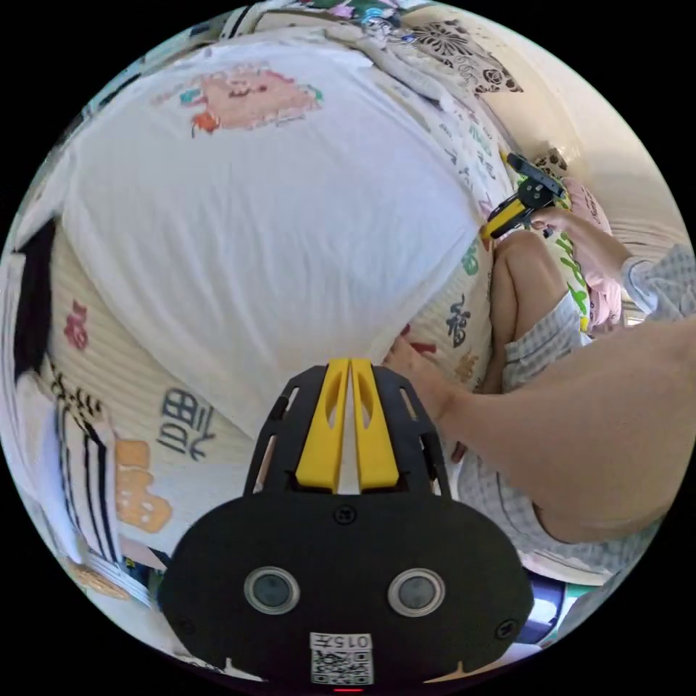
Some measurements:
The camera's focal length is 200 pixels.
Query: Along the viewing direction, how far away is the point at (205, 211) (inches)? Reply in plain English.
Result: Measured from the camera, the point at (205, 211) is 6in away.
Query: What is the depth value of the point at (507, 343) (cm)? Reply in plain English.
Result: The z-distance from the camera to the point at (507, 343) is 47cm.
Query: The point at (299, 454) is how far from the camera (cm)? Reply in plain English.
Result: The point at (299, 454) lies at roughly 7cm from the camera.
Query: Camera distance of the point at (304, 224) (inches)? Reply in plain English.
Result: From where the picture was taken, the point at (304, 224) is about 9in away.
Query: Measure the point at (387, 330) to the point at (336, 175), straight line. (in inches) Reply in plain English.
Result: Taking depth into account, the point at (387, 330) and the point at (336, 175) are 10in apart.
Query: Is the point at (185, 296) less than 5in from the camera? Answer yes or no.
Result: No.
